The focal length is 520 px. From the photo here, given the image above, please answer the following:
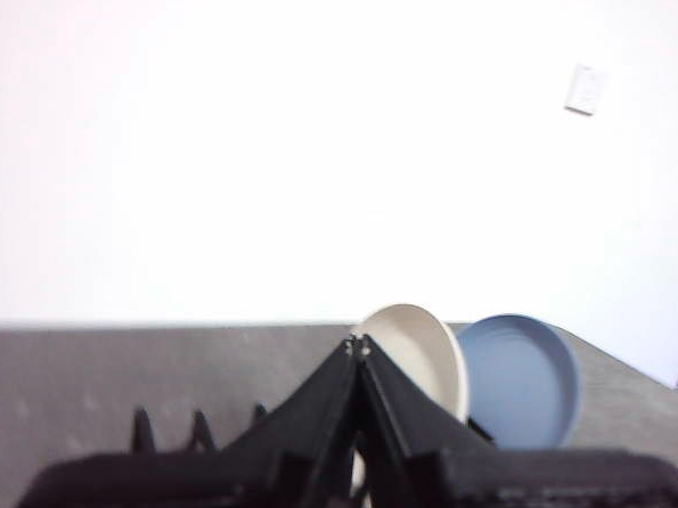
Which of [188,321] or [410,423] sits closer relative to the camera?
[410,423]

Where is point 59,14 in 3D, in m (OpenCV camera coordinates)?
(-0.343, -0.296, 0.647)

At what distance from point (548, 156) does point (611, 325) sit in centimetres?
51.5

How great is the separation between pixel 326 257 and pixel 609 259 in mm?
714

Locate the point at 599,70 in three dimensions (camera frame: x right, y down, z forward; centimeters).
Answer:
(51.8, -36.6, 101.0)

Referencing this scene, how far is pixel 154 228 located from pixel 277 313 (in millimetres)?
248

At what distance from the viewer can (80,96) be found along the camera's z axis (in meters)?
0.683

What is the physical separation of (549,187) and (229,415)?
781mm

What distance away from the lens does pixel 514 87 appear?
3.099ft

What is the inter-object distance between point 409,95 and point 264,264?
0.375 metres

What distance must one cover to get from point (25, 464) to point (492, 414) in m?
0.466

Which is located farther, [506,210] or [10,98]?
[506,210]

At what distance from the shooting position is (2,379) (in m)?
0.599

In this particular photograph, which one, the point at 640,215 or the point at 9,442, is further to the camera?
the point at 640,215

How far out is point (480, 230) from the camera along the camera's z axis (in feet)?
3.323

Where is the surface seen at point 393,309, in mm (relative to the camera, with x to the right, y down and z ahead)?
(59, 60, 557)

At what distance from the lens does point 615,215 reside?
1153 millimetres

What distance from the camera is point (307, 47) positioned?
2.562 feet

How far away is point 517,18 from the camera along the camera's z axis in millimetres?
905

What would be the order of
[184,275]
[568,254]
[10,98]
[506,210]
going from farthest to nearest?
1. [568,254]
2. [506,210]
3. [184,275]
4. [10,98]

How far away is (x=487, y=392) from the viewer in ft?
1.964

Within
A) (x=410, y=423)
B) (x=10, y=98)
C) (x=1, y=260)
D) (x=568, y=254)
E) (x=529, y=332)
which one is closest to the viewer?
(x=410, y=423)

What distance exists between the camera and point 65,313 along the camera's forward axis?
747mm
